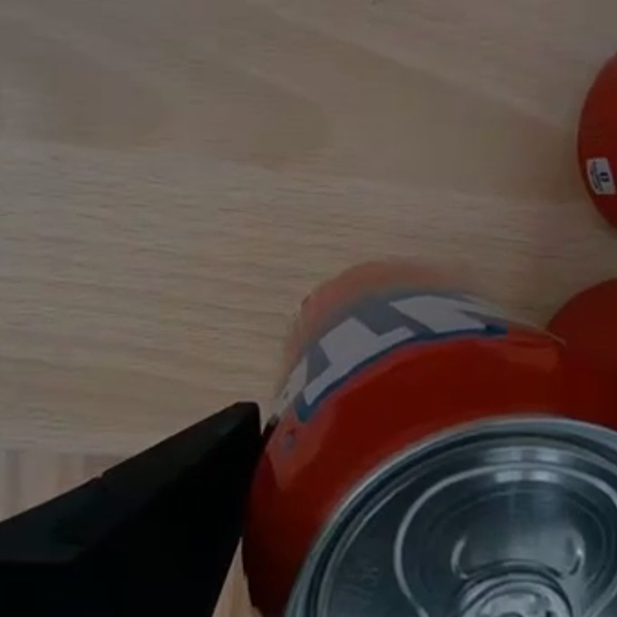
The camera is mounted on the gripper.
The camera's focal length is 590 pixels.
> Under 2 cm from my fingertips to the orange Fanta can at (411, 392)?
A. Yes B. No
B. No
